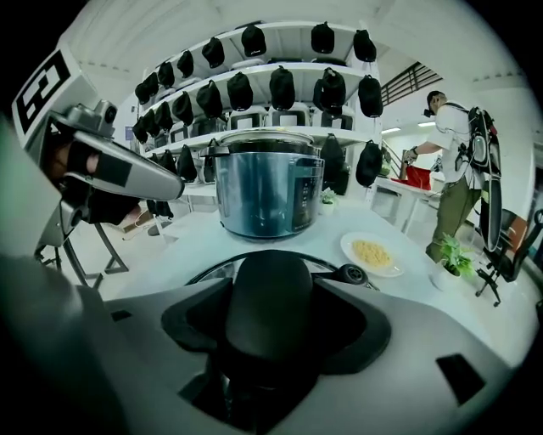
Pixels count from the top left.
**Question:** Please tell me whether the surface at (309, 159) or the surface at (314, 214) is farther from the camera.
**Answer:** the surface at (314, 214)

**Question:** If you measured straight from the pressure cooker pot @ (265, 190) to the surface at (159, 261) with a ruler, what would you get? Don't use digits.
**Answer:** twenty-four centimetres

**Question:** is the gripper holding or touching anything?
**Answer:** Nothing that I can see

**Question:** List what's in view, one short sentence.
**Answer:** A large pot, a plate of yellow food, green plants, shelves of black bags, a handheld device, a person with gear on their back, a red item and an office chair.

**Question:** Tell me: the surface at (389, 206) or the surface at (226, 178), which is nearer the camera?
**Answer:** the surface at (226, 178)

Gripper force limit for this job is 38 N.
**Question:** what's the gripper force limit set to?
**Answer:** It's set to 38 N.

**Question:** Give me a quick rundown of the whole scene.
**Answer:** Fisheye view over a light-coloured table with a big bluish metal pot and a plate of yellow food on it. Behind it are white shelves lined with black bags or covers, and a person wearing a backpack-like rig stands at another table on the right. Another handheld device pokes in from the left.

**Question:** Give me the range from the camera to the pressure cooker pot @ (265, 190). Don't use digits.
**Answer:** twenty-one centimetres

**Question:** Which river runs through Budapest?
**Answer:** The Danube

